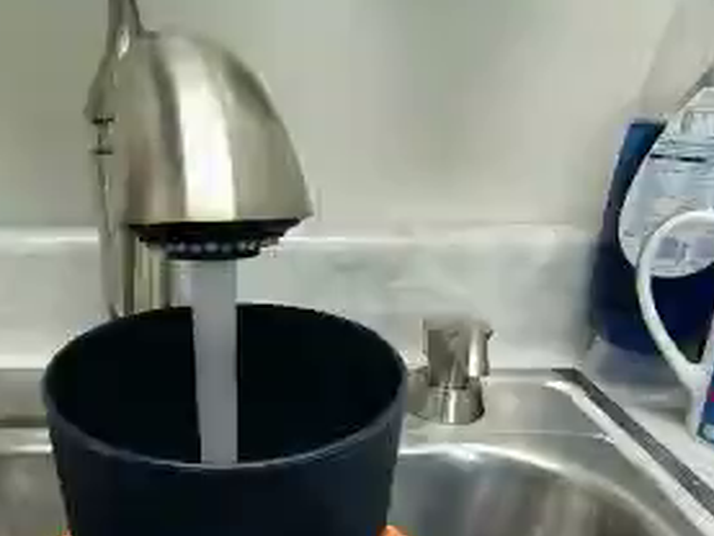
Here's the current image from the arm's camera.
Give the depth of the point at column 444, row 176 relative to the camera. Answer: 49.2 cm
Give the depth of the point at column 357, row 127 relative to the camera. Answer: 47.0 cm
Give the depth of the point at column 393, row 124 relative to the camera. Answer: 47.5 cm
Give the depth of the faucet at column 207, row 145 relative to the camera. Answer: 15.6 cm
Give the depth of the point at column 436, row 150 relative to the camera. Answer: 48.6 cm
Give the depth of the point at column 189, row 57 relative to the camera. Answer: 17.8 cm
